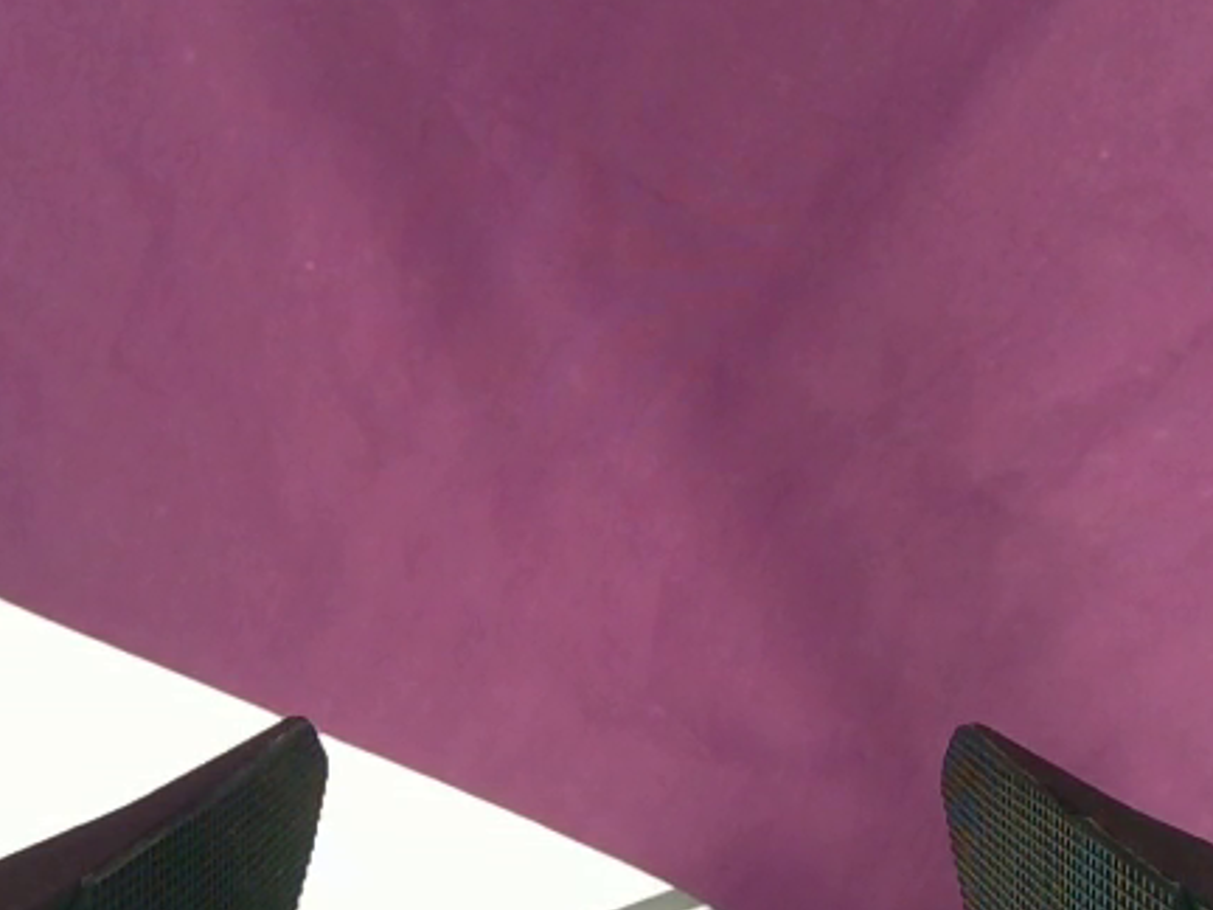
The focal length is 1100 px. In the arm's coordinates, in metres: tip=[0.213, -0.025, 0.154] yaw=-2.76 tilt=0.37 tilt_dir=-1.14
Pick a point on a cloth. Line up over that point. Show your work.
Cloth: at (641, 366)
Spot straight below the gripper: (648, 400)
Gap right in the image ≈ -0.002 m
Gap up in the image ≈ 0.009 m
Image right, in the arm's axes = (cos(yaw), sin(yaw)) = (cos(-2.76), sin(-2.76)) = (-0.928, -0.372)
Image up, in the arm's axes = (-sin(yaw), cos(yaw)) = (0.372, -0.928)
Move = gap right × image right + gap up × image up = -0.002 × (-0.928, -0.372) + 0.009 × (0.372, -0.928) = (0.005, -0.008) m
Goal = tip + move = (0.213, -0.025) + (0.005, -0.008) = (0.218, -0.033) m
Distance to move = √(0.005² + (-0.008)²) = 0.009 m
Lined up before the move (within 0.02 m)? 0.009 < 0.02, so yes
